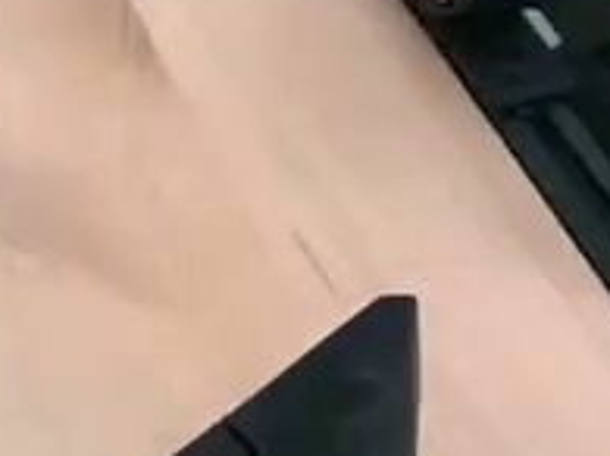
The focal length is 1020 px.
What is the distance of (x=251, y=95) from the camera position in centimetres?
19.4

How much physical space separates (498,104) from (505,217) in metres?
0.03

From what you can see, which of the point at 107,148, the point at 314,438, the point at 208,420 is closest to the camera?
the point at 314,438

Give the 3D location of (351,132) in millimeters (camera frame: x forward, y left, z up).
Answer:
(195, -10, 18)

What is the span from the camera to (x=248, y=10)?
0.21 meters

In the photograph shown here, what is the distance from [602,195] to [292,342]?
7.4cm

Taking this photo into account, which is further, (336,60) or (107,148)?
(336,60)

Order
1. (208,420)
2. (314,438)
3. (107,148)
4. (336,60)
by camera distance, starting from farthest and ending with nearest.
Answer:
(336,60)
(107,148)
(208,420)
(314,438)

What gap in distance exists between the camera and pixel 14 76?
0.18 m

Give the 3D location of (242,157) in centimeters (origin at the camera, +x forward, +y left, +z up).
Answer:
(18.5, 1.0, 1.3)

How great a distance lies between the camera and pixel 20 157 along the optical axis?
0.17 meters

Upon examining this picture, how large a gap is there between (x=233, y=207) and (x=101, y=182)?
0.072 ft

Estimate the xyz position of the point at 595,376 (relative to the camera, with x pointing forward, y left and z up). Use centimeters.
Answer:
(17.5, -5.2, -2.6)

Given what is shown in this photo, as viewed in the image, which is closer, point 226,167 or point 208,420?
point 208,420

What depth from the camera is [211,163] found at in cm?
18.2

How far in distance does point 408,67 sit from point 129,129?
0.06 m

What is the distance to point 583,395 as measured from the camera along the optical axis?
0.17m

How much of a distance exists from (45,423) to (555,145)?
11.0 cm

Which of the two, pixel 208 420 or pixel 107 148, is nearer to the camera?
pixel 208 420

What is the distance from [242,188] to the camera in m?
0.18

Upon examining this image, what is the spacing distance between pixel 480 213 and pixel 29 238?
3.15 inches

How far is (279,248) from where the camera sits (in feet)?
0.57

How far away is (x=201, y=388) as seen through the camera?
0.16m
